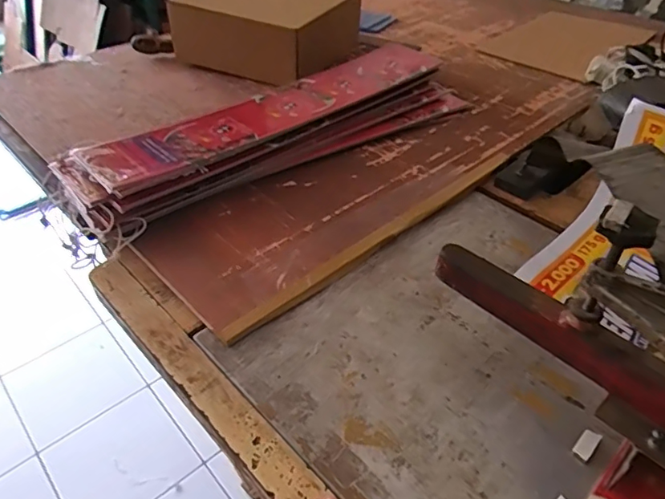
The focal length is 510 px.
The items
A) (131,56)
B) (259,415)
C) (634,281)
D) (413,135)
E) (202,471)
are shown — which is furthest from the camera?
(202,471)

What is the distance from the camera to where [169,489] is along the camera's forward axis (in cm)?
128.0

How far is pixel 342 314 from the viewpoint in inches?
19.83

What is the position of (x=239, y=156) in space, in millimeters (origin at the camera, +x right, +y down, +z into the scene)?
(-113, -113, 623)

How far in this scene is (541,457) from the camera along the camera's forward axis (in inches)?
15.55

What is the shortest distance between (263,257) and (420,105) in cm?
40.3

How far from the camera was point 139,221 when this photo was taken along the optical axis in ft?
1.872

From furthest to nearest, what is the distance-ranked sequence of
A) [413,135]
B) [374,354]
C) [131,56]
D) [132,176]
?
[131,56]
[413,135]
[132,176]
[374,354]

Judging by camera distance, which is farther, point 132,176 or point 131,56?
point 131,56

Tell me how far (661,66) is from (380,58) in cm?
45.3

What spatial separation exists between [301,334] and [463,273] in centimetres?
16.2

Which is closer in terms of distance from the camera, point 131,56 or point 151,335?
point 151,335

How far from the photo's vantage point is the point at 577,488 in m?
0.376

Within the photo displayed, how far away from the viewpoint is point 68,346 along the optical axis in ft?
5.272

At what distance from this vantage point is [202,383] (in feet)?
1.475

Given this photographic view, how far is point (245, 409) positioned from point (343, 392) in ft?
0.273

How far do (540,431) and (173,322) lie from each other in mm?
341

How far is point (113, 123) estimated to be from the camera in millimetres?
786

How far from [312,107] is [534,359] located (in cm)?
44.6

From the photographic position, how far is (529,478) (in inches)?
15.08

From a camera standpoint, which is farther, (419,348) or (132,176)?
(132,176)

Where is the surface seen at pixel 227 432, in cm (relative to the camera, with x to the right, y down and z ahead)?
(-8.5, 14.7, 41.5)

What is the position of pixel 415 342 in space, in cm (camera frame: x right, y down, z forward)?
(7.8, 8.7, 48.0)
